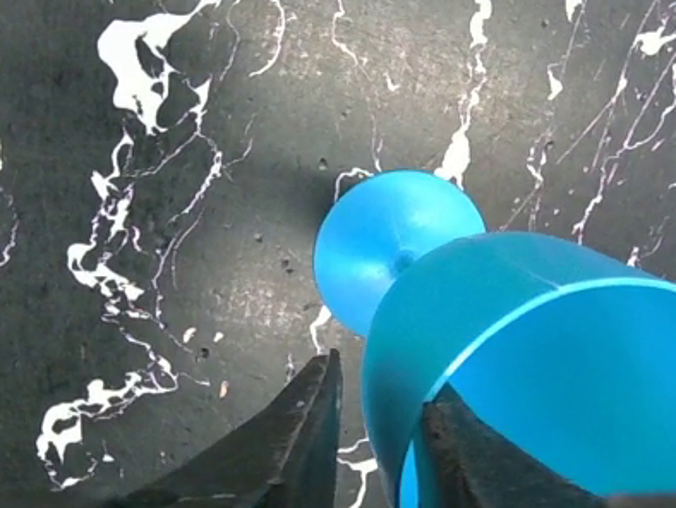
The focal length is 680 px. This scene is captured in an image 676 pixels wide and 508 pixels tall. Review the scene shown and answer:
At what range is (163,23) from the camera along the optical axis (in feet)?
0.802

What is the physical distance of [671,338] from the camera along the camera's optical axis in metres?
0.158

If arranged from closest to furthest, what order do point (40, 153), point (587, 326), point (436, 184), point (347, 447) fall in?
point (587, 326)
point (40, 153)
point (436, 184)
point (347, 447)

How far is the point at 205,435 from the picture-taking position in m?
0.289

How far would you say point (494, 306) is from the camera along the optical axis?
0.127 meters

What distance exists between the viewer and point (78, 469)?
0.929 feet

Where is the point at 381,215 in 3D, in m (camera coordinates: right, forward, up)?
(0.018, 0.267, 0.015)

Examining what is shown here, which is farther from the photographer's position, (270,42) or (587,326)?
(270,42)

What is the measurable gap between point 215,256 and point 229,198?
24 mm

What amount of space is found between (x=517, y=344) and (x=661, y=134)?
0.143 m

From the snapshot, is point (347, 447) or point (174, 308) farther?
point (347, 447)

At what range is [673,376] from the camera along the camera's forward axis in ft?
0.523

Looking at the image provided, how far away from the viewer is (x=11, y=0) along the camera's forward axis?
9.27 inches

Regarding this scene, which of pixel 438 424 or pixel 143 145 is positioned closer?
pixel 438 424

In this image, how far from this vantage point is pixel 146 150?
0.255 metres

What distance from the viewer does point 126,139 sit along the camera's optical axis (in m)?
0.253

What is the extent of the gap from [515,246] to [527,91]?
0.137 meters

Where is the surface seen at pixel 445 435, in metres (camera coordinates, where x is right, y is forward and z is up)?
(0.015, 0.095, -0.026)

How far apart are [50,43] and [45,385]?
0.130 m

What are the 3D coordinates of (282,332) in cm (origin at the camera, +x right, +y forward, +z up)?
(-2.3, 28.2, -3.3)

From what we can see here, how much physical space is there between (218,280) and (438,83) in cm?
11.7

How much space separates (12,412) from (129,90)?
0.447 ft

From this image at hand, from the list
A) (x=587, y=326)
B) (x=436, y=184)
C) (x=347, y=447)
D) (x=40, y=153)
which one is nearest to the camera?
(x=587, y=326)
